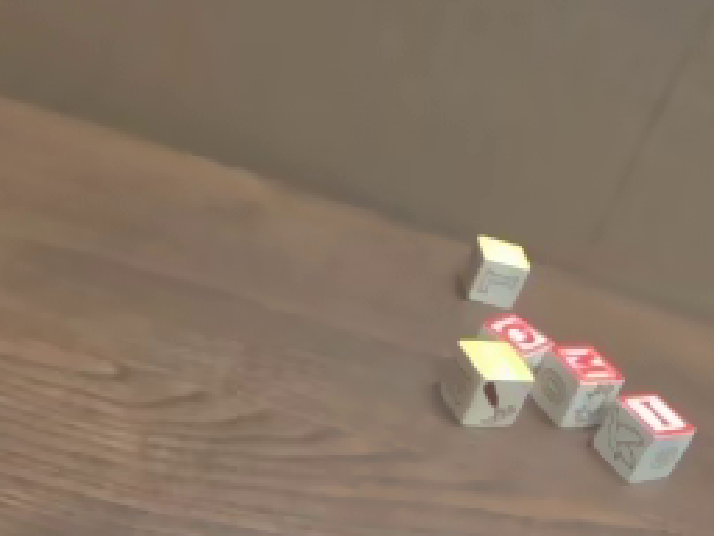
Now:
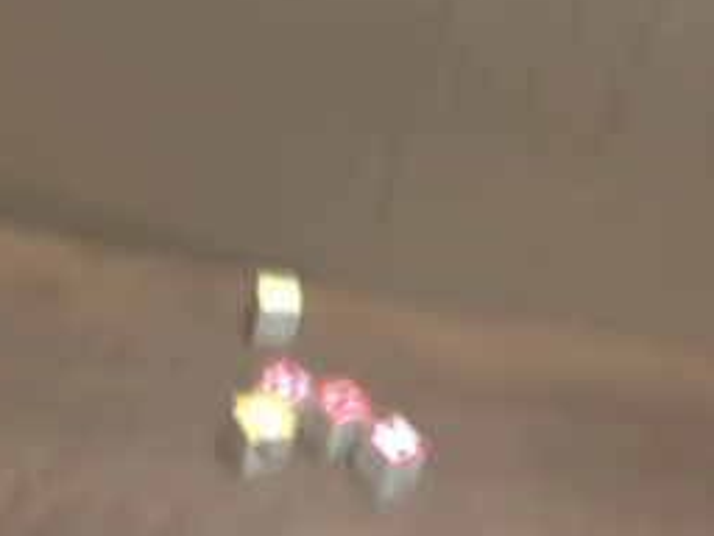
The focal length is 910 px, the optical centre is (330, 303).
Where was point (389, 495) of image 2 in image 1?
[645, 471]
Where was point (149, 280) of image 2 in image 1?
[347, 228]
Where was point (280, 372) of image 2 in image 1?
[510, 327]
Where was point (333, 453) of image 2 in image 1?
[574, 417]
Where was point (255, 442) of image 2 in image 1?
[486, 385]
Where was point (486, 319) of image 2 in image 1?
out of view
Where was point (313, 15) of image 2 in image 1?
out of view
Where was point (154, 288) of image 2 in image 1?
[354, 235]
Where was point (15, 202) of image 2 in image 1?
[209, 135]
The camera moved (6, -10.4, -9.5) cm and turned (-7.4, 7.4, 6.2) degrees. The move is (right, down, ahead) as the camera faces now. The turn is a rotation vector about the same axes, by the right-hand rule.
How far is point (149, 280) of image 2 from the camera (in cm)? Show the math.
In image 1: (347, 228)
Lens distortion: small
With the camera's turn undone = (347, 228) rotated by (7.4, -7.4, -6.2) degrees = (213, 112)
Shift in y = 112 - 280 = -168 px
Pixels from centre = 112 - 303 = -191 px
Depth = (focal length * move down - pixels from centre * move ahead) / shift = (910 * (-10.4) - (-191) * (-9.5)) / (-168) = (-9464 - 1814.5) / (-168) = -11278.5 / (-168) = 67.1 cm
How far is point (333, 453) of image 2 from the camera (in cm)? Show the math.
In image 1: (574, 417)
Lens distortion: small
With the camera's turn undone = (574, 417) rotated by (7.4, -7.4, -6.2) degrees = (455, 278)
Shift in y = 278 - 453 = -175 px
Pixels from centre = 278 - 303 = -25 px
Depth = (focal length * move down - pixels from centre * move ahead) / shift = (910 * (-10.4) - (-25) * (-9.5)) / (-175) = (-9464 - 237.5) / (-175) = -9701.5 / (-175) = 55.4 cm
